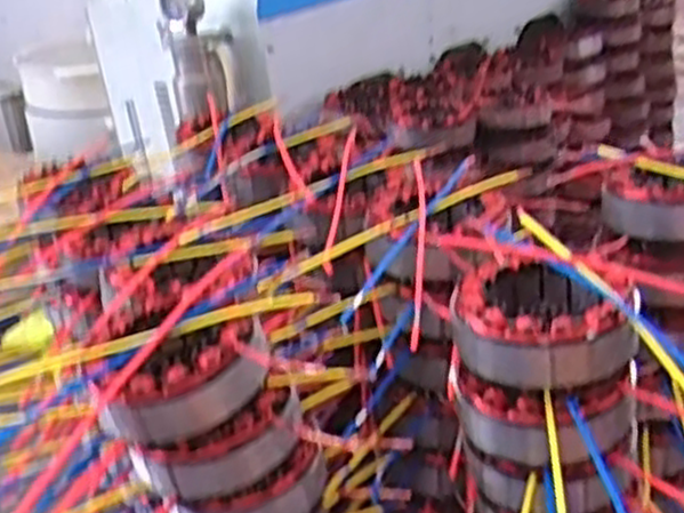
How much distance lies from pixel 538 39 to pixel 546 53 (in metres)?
0.06

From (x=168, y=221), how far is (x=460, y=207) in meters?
0.19

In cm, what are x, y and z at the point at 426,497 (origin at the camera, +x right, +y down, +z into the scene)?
(5.4, 15.4, 57.2)

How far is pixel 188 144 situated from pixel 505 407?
0.39 meters

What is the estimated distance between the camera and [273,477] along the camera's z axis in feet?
1.48

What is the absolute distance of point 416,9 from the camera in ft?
3.41

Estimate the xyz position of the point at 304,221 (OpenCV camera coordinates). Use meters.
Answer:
(-0.024, -0.023, 0.578)

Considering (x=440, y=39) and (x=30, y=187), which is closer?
(x=30, y=187)

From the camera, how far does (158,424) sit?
0.41 meters

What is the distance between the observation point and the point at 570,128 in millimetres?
1130

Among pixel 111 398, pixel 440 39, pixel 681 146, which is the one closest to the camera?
pixel 111 398

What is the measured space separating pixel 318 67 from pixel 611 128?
0.44 meters

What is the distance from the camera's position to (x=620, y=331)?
411 millimetres

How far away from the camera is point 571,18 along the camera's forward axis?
1.21m

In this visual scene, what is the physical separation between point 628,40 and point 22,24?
1037mm

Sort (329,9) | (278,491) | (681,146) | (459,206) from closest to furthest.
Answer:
(278,491) → (459,206) → (329,9) → (681,146)

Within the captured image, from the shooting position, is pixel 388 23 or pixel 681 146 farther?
pixel 681 146

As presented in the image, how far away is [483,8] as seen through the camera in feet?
3.66

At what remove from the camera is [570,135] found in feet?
3.72

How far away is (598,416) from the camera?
1.369ft

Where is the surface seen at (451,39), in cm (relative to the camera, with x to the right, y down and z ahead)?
(13.5, -26.7, 110.3)

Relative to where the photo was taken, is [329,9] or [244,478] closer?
[244,478]

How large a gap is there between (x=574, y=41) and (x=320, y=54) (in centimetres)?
37.3
